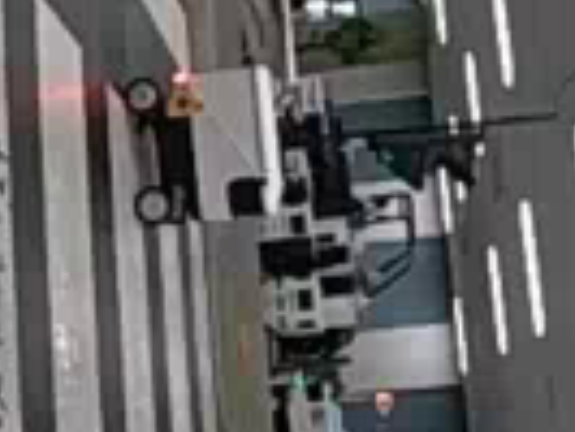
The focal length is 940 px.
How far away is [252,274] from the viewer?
8.265 metres

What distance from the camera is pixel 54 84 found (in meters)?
3.542

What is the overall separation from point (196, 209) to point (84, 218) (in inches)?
41.53

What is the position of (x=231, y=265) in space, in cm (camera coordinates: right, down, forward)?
(-46.8, 40.8, 749.4)

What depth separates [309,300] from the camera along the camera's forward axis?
937.8cm

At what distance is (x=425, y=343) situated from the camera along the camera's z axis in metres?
14.064

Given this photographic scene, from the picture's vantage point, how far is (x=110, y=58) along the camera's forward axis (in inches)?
174.84

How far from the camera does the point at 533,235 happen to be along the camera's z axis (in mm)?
8739

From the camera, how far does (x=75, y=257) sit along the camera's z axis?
138.97 inches

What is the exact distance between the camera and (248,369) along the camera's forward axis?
7.606 meters

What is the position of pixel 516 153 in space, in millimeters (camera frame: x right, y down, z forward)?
(2133, -569, 9223)

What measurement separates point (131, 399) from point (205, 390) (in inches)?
75.78

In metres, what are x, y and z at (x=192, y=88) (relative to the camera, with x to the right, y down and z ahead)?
(-0.475, -0.610, 4.607)

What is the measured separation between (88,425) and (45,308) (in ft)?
1.907

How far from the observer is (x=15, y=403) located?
2.739 meters

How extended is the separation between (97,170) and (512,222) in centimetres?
632.8

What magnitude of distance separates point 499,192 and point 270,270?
2612 mm
